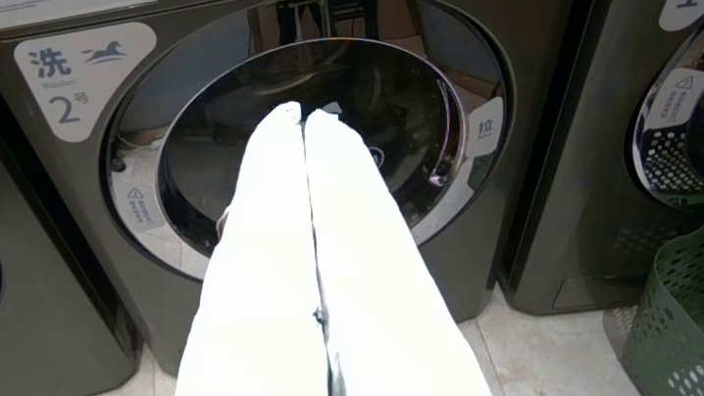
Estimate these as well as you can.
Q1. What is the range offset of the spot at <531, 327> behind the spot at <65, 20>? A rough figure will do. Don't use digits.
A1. seventy-four centimetres

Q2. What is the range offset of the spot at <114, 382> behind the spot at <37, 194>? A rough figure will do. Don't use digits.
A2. thirty-six centimetres

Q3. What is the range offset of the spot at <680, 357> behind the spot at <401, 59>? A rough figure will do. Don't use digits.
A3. thirty-six centimetres

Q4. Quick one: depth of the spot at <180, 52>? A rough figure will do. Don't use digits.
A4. sixty-six centimetres

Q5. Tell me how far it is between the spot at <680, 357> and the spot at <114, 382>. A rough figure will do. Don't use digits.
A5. ninety-nine centimetres

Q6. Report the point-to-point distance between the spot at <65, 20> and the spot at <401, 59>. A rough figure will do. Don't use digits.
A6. thirty-eight centimetres

